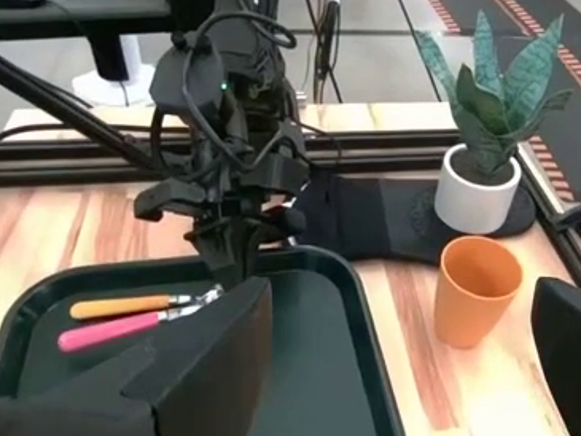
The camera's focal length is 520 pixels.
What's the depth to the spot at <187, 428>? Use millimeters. Approximately 68mm.
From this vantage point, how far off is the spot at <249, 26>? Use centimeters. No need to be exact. Approximately 53cm.
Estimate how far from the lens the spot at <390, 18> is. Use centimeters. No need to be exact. 366cm.
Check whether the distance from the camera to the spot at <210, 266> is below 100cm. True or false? true
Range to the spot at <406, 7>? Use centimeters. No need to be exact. Roughly 378cm.
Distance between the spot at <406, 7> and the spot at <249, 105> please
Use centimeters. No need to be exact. Roughly 364cm in a straight line.
